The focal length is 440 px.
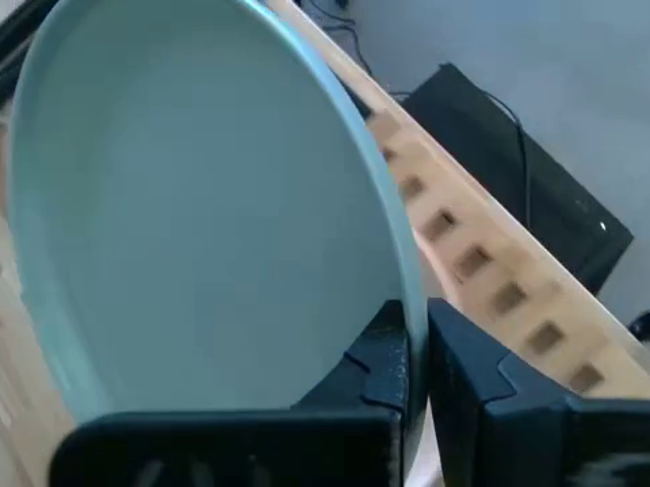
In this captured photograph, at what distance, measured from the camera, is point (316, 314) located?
0.131m

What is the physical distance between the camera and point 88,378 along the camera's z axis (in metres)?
0.194

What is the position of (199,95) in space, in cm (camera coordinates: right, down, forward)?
(-3.8, -4.6, 14.0)

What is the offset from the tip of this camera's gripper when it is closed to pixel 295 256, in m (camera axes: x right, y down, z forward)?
(-0.031, -0.015, 0.025)

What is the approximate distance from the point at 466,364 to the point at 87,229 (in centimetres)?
17.3

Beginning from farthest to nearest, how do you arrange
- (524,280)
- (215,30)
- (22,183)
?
(524,280) > (22,183) > (215,30)

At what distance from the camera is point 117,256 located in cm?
18.6

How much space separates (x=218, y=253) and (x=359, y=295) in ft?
0.196

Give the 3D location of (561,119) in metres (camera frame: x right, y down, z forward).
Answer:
(0.668, -0.352, 1.172)

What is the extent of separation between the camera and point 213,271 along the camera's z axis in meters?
0.159

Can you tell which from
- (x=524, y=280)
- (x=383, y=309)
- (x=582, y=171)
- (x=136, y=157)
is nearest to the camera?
(x=383, y=309)

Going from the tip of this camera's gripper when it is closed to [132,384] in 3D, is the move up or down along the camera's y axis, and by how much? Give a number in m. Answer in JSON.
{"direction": "down", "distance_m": 0.039}

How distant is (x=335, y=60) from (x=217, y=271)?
36.4 centimetres

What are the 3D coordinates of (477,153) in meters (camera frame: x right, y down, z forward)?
(0.267, -0.158, 0.744)

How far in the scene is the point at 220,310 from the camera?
16.0cm

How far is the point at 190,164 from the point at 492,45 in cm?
137.1

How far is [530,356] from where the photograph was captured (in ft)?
0.704

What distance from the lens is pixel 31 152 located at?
0.603 feet

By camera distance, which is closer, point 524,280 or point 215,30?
point 215,30

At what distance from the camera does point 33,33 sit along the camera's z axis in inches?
23.08

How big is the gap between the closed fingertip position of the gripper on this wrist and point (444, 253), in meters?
0.136

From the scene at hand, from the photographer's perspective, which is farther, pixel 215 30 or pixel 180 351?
pixel 180 351

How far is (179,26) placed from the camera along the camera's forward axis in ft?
0.436

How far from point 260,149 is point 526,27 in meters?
1.422

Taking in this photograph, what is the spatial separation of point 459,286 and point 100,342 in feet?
0.561

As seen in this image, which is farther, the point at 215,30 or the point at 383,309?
the point at 215,30

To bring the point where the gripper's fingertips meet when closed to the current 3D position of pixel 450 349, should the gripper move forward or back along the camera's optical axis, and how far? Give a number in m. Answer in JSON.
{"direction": "back", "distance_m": 0.032}
